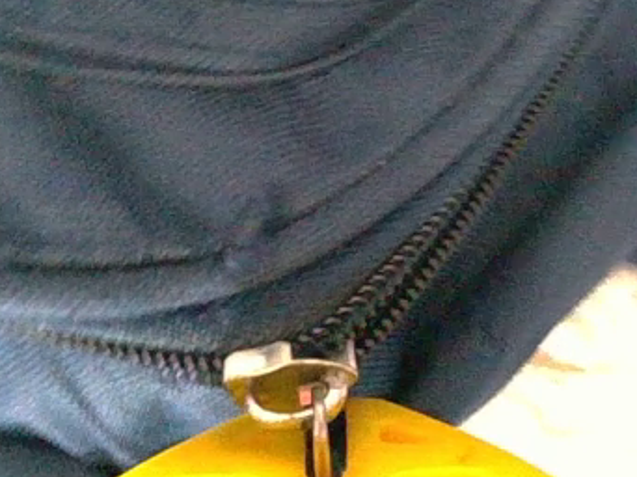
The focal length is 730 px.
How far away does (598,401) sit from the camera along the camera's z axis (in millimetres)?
218

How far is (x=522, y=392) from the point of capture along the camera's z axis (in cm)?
22.2

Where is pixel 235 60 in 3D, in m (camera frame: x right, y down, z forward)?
(-0.022, -0.047, 0.187)

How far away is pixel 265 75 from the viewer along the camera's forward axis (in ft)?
0.608

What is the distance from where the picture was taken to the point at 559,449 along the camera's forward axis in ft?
0.716

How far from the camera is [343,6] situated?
0.630 ft

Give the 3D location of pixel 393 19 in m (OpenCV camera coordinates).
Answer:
(0.020, -0.060, 0.193)

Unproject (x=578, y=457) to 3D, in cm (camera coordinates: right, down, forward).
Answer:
(7.5, 6.3, 21.7)

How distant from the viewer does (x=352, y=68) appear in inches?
7.37

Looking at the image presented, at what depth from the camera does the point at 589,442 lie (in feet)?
0.712

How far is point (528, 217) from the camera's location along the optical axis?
21.5cm

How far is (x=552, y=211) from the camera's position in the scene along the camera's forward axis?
214 millimetres
